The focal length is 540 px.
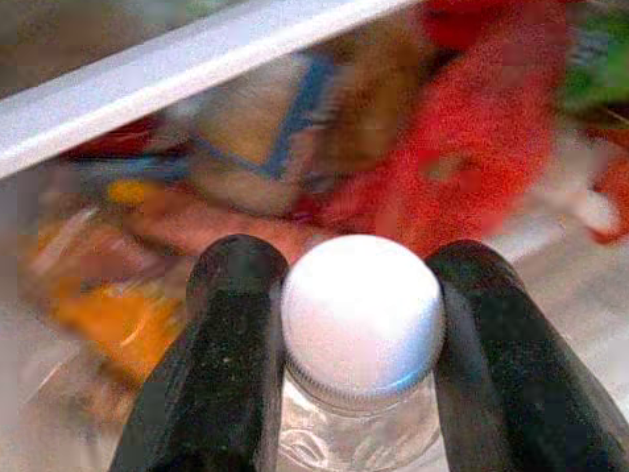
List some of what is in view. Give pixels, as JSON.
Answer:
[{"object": "clear white-capped bottle", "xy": [363, 314]}]

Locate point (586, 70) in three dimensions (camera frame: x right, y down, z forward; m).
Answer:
(0.160, -0.097, 0.314)

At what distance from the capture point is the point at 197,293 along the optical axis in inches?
3.34

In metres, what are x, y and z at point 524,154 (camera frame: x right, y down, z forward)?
(0.127, -0.049, 0.324)

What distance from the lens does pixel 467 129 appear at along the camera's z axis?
32.3 centimetres

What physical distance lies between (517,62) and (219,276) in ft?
0.950

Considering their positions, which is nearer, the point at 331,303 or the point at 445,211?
the point at 331,303

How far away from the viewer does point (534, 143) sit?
325 millimetres

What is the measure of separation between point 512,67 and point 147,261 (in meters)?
0.251

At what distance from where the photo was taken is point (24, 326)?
0.302m

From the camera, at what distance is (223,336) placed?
6.9 cm

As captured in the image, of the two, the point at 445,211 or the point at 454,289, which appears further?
the point at 445,211

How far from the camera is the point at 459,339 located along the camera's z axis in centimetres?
7.8

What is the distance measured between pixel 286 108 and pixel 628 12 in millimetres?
208

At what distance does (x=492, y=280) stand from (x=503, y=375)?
20 millimetres

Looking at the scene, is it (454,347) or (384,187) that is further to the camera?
(384,187)

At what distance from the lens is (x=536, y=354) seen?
0.065m

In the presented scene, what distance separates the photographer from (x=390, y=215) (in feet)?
1.187
